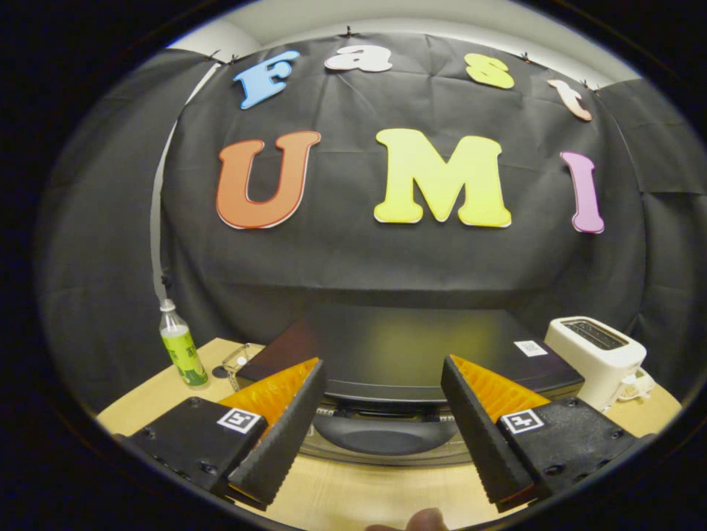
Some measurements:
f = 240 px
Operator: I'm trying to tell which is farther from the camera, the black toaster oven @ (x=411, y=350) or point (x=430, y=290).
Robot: Point (x=430, y=290).
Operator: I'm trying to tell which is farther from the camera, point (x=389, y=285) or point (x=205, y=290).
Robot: Point (x=205, y=290).
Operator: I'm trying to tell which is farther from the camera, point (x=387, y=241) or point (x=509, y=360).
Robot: Point (x=387, y=241).
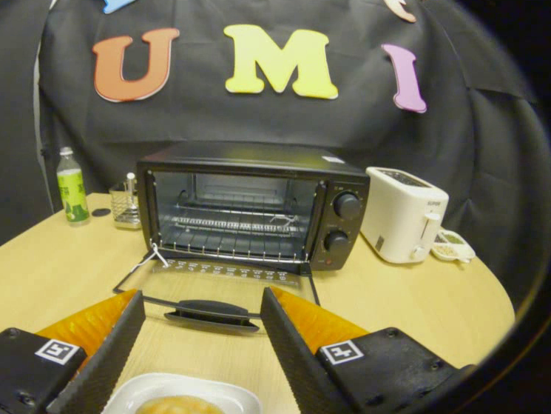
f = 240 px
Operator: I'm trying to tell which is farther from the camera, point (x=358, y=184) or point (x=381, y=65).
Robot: Point (x=381, y=65).
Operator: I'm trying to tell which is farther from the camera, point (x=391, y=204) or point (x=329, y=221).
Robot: Point (x=391, y=204).
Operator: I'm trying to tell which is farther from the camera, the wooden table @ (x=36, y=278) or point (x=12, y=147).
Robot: Point (x=12, y=147).
